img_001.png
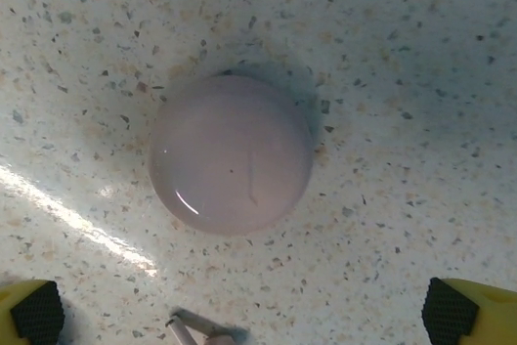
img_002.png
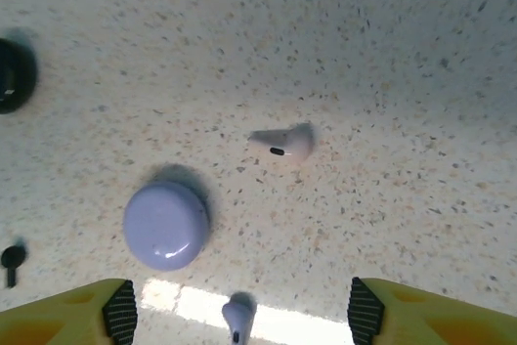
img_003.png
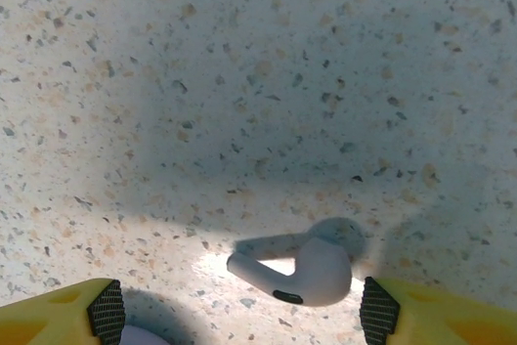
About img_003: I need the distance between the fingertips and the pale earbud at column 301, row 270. Roughly 0.018 meters
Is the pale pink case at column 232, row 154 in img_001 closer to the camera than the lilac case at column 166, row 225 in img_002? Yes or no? Yes
